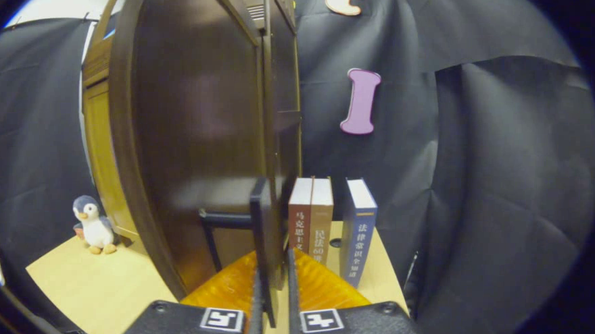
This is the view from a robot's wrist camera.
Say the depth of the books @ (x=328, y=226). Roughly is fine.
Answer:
0.34 m.
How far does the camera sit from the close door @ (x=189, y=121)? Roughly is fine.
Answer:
I'd estimate 0.11 m.
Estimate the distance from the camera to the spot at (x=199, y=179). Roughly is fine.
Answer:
Roughly 0.13 m.
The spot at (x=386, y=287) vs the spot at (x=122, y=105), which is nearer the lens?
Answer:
Looks like the spot at (x=122, y=105).
